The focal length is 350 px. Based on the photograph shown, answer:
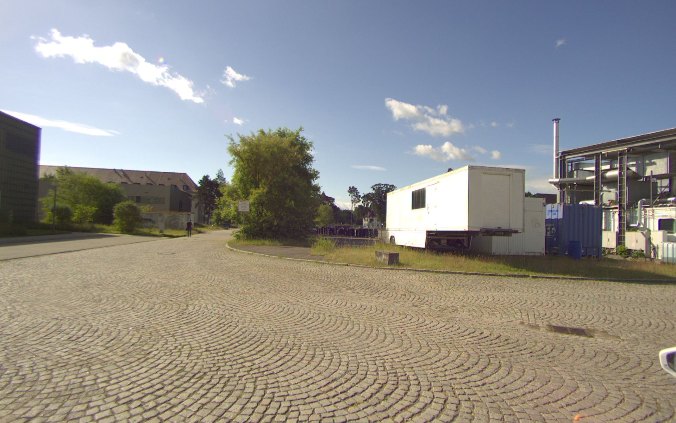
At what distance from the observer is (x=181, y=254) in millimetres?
15010

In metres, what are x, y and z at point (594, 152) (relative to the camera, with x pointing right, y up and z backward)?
(16.72, 3.87, -22.79)

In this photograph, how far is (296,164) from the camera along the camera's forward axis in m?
33.9

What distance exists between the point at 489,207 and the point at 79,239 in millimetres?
23305

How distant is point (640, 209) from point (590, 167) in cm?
552

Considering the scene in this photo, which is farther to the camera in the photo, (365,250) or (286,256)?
(365,250)

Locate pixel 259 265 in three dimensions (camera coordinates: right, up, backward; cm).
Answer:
(-294, -177, -1252)

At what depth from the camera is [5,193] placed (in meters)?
32.1

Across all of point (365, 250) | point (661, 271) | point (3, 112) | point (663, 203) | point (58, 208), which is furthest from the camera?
point (58, 208)

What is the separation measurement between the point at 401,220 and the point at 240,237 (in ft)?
38.4

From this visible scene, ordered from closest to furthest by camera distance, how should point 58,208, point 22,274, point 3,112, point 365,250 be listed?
point 22,274
point 365,250
point 3,112
point 58,208

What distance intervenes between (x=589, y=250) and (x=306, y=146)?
25666 millimetres

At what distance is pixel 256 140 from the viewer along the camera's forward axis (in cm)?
2580

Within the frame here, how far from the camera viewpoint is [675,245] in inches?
686

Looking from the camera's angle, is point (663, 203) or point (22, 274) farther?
point (663, 203)

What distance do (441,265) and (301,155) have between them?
23936 millimetres

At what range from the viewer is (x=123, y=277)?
871cm

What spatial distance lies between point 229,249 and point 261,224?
711 cm

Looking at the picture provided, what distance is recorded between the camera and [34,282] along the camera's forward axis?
7667 mm

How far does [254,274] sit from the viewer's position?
1044 centimetres

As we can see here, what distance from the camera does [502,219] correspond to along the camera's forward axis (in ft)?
45.1

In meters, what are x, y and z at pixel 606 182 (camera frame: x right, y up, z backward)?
(17.45, 2.00, -22.75)

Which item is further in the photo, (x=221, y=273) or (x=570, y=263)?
(x=570, y=263)
